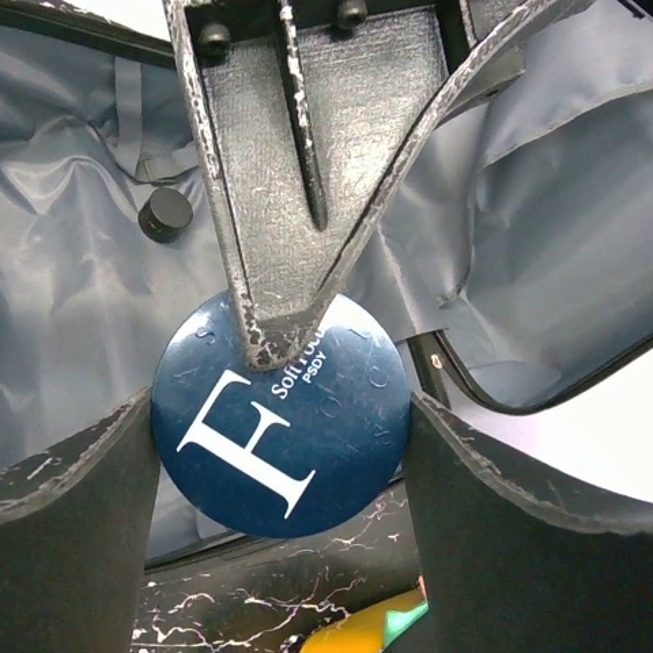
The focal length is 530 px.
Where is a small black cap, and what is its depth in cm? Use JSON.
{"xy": [166, 214], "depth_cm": 51.2}
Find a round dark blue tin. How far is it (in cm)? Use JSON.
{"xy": [286, 444], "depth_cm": 12.4}
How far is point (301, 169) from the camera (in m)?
0.114
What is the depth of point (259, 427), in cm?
12.4
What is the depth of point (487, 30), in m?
0.106
